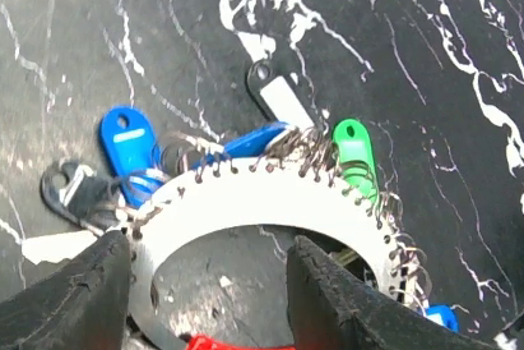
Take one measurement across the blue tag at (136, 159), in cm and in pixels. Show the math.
Actual size ≈ 3.6 cm
Endpoints: (115, 108), (151, 193)
Apparent size = √((151 - 115)² + (193 - 108)²) = 92 px
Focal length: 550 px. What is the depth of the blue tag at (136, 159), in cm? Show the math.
Distance = focal length × actual size / apparent size = 550 × 3.6 / 92 = 21.5 cm
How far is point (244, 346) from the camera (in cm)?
22.4
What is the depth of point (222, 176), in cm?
20.9
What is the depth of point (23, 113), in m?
0.202
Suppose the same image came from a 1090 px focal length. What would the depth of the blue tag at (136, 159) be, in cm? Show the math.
Distance = focal length × actual size / apparent size = 1090 × 3.6 / 92 = 42.7 cm
